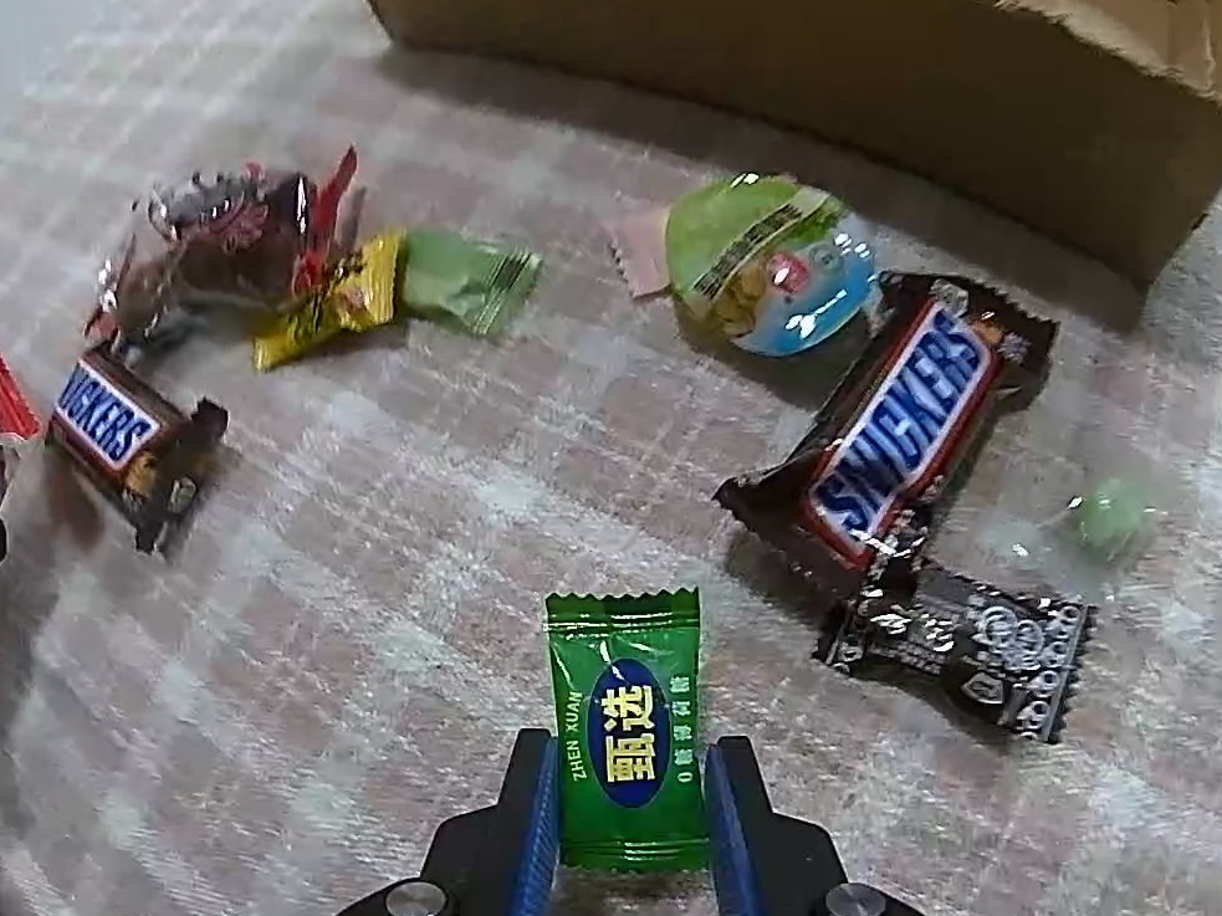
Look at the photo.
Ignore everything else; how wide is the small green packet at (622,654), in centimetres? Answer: roughly 2 centimetres
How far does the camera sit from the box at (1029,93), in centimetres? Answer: Approximately 12 centimetres.
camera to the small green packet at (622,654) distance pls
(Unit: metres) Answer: Estimated at 0.12 metres.
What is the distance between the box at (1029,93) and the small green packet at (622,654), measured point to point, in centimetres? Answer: Roughly 14 centimetres in a straight line.
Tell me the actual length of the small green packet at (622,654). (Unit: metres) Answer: It measures roughly 0.05 metres.
